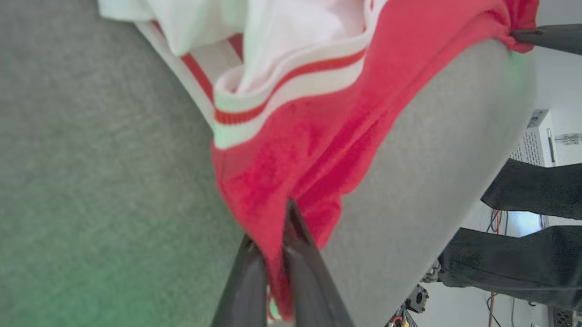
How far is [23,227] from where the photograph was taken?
0.267 ft

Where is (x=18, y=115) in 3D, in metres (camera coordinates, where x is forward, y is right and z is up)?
(0.081, -0.091, 0.016)

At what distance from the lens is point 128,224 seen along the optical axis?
99 mm

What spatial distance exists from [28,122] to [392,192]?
203 mm

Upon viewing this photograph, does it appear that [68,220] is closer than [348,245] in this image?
Yes

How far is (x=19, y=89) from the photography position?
3.18 inches

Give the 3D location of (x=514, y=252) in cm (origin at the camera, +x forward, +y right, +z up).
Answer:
(57.9, 48.7, -19.4)

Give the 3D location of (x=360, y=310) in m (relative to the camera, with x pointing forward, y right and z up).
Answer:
(0.188, 0.049, -0.104)

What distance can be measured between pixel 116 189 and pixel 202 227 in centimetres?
3.8

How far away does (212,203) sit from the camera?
117mm

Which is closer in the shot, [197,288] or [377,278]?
[197,288]

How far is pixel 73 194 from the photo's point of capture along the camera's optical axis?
0.291ft

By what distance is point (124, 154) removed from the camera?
97mm

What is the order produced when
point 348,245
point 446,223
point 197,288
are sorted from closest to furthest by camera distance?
1. point 197,288
2. point 348,245
3. point 446,223

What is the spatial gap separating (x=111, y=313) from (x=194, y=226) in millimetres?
44

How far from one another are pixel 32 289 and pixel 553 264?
0.769m

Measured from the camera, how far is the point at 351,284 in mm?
177

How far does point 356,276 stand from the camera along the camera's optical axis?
0.594ft

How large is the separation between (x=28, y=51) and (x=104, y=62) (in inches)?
0.90

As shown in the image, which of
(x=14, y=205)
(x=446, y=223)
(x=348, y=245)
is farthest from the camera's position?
(x=446, y=223)

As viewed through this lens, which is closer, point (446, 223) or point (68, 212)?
point (68, 212)

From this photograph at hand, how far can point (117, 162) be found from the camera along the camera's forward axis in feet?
0.317
